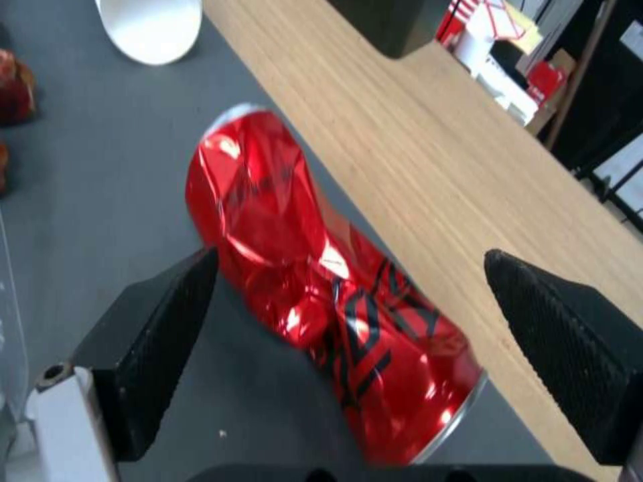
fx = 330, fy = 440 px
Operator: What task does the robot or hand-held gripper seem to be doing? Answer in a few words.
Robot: Picking up a crushed can
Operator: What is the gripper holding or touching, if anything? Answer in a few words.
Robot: Nothing yet
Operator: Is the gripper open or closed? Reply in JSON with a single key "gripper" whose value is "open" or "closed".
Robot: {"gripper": "open"}
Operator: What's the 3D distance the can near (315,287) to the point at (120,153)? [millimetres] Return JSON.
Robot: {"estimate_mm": 127}
